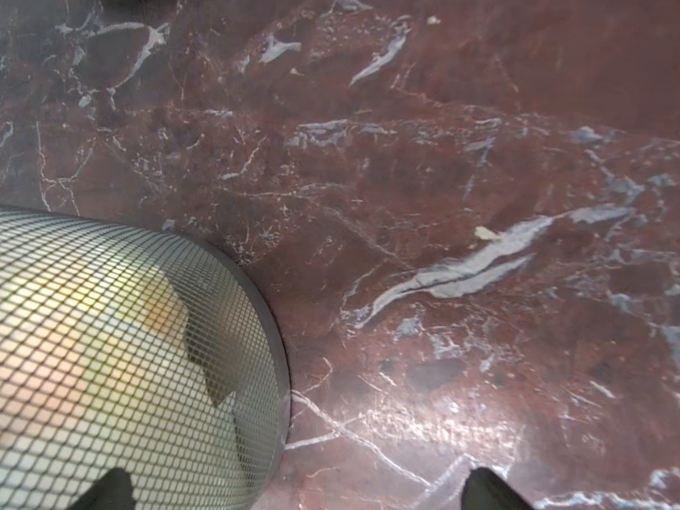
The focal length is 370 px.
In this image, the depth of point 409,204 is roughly 0.20m.
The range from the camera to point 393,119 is 0.20m.
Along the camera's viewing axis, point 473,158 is 0.19m out.
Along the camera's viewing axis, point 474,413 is 0.19m out.
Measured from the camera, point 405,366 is 0.20m away.
